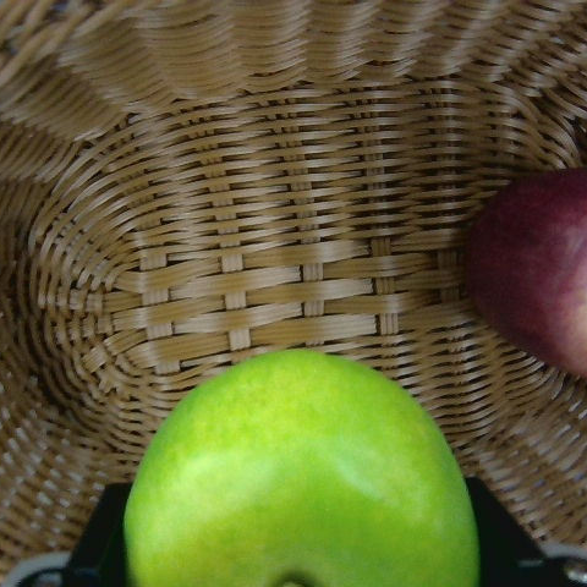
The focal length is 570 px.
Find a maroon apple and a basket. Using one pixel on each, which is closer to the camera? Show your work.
Maroon apple: at (552, 247), depth ~ 19.7 cm
Basket: at (121, 198), depth ~ 23.0 cm
Compare the depths: 19.7 < 23.0
Closer: maroon apple
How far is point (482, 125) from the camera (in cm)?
24.9
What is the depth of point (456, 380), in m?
0.27
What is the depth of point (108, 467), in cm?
24.7
